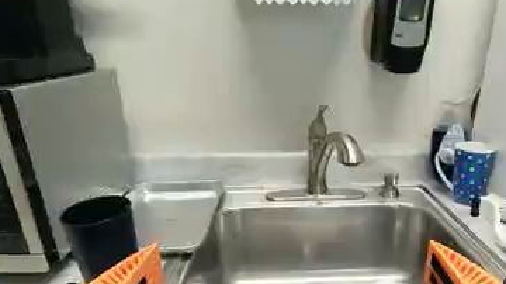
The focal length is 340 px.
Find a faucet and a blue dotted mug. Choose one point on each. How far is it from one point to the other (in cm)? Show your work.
Faucet: pixel (322, 159), depth ≈ 79.9 cm
Blue dotted mug: pixel (472, 172), depth ≈ 80.6 cm
Gap across the image ≈ 36.4 cm
Depth gap = 80.6 - 79.9 = 0.7 cm
Distance = √(gap across the image² + depth gap²) = √(36.4² + 0.7²) = 36.4 cm
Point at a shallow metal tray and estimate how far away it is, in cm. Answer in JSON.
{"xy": [197, 197], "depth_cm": 87.2}
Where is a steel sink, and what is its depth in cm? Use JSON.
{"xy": [312, 265], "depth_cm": 88.2}
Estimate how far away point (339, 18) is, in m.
0.836
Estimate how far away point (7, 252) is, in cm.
54.0
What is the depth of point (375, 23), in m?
0.818
